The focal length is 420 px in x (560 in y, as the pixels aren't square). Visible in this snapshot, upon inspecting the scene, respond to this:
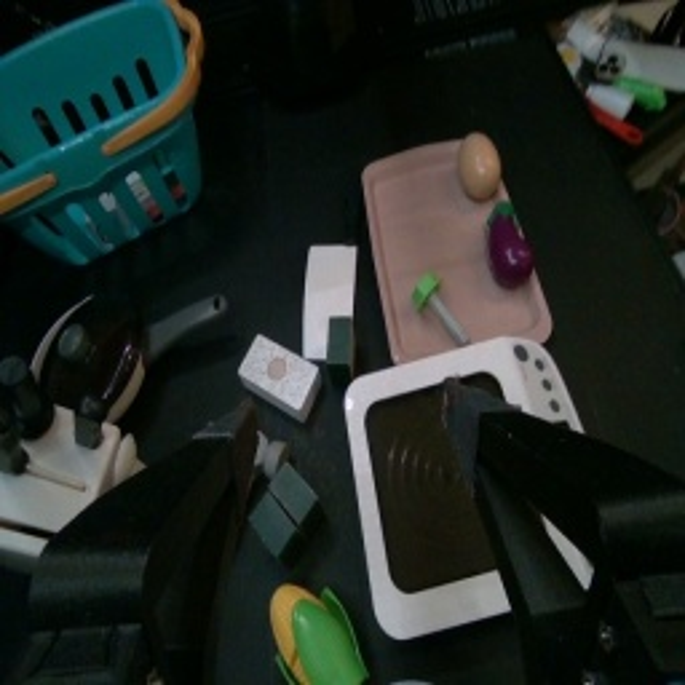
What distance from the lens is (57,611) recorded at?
0.224 feet

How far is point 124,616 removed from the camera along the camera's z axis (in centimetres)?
6.9

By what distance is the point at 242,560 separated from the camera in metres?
0.343

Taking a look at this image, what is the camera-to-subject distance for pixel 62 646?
0.068 meters

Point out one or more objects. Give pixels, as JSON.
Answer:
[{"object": "tabletop", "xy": [268, 161]}, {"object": "white kitchen scale", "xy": [533, 402]}, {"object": "pink tray", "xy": [373, 204]}, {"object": "purple eggplant", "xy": [507, 250]}]

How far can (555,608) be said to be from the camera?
0.101m

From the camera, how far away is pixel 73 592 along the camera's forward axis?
0.225ft

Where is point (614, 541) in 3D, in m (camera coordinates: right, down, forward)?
(0.047, 0.026, 0.072)

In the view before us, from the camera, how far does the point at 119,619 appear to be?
6.9 centimetres

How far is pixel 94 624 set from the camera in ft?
0.225
